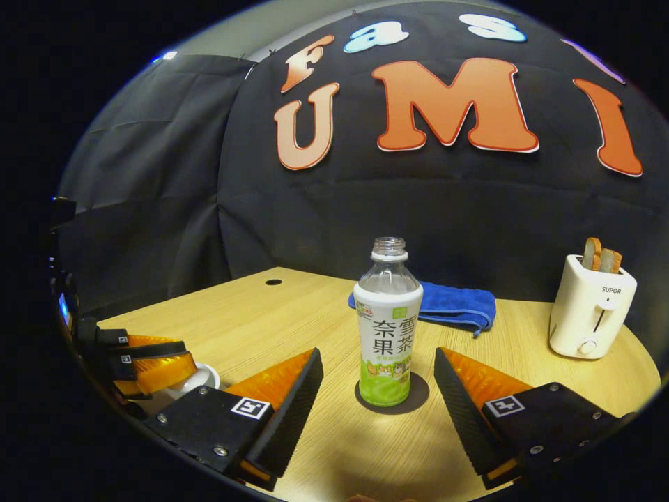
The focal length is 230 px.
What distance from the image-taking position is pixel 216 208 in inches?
31.74

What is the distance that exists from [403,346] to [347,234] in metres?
0.398

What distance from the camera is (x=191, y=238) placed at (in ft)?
2.631

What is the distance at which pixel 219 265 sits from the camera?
880 millimetres

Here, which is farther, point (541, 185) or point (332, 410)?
point (541, 185)

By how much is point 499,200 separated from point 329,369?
0.386 meters

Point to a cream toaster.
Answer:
[589,310]

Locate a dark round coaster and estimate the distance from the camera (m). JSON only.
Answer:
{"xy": [415, 397], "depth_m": 0.161}

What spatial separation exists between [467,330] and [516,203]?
250mm

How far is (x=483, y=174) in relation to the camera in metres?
0.294

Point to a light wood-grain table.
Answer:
(318, 446)

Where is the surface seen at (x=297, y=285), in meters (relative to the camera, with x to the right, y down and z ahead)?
(-0.092, 0.093, 0.529)

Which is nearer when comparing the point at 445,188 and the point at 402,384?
the point at 402,384

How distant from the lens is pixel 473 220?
13.00 inches

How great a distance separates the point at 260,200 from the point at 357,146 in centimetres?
40.2

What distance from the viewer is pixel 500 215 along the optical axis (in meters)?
0.296

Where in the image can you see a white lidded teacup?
(196,380)

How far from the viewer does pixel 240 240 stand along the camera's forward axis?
0.831m

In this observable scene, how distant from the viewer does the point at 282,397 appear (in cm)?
8.3

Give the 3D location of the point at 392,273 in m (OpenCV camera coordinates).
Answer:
(0.035, 0.016, 0.132)

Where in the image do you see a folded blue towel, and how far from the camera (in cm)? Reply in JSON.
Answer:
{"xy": [460, 305], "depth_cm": 28.1}
